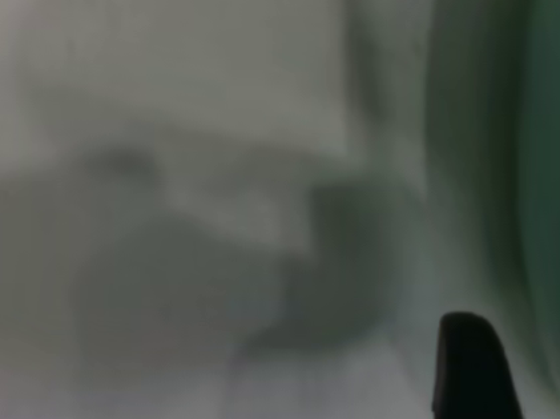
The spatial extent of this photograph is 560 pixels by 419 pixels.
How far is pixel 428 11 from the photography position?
128 millimetres

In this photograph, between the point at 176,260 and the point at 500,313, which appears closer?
the point at 176,260

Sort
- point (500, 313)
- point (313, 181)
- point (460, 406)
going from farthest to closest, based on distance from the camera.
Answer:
1. point (500, 313)
2. point (313, 181)
3. point (460, 406)

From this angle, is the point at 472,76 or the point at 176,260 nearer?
the point at 176,260

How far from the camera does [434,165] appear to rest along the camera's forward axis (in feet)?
0.450

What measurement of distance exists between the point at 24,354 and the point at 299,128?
47 millimetres

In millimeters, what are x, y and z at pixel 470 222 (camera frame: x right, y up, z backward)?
(34, -2, -144)

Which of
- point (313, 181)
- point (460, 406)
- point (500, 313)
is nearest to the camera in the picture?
point (460, 406)

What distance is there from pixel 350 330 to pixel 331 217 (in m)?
0.021

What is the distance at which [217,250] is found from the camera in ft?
0.375

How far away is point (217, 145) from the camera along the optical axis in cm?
11.0

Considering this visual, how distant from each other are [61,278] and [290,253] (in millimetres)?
36

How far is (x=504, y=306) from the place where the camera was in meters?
0.155

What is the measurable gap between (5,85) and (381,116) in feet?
0.189

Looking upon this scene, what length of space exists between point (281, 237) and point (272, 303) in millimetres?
10

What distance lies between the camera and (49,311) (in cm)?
10.3

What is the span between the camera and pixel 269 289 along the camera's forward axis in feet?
0.403

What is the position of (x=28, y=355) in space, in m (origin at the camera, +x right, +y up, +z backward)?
(-0.031, -0.018, -0.103)

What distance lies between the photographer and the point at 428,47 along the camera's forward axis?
13.0cm

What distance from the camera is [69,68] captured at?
99 mm

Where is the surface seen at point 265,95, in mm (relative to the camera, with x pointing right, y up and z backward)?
(-2, 16, -112)

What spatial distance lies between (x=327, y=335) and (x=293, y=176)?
0.098 ft
